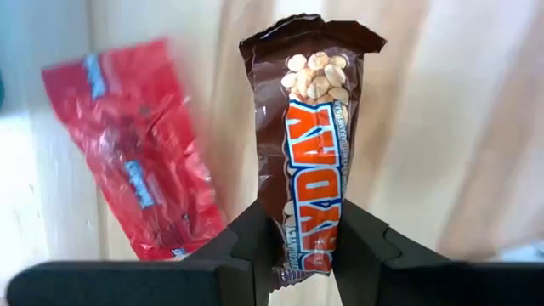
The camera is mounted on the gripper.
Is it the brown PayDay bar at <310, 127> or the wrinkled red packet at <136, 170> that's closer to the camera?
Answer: Comparing the brown PayDay bar at <310, 127> and the wrinkled red packet at <136, 170>, the smaller distance from the camera belongs to the brown PayDay bar.
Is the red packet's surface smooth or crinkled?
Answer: Crinkled
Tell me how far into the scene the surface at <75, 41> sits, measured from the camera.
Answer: In this image, the depth of the surface at <75, 41> is roughly 4.8 inches.
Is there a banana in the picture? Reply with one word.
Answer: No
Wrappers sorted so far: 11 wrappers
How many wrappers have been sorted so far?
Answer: 11 wrappers
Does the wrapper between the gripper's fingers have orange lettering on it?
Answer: Yes, it does
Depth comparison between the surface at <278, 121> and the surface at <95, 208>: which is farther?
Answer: In this photo, of the surface at <278, 121> and the surface at <95, 208>, the more distant one is the surface at <95, 208>.
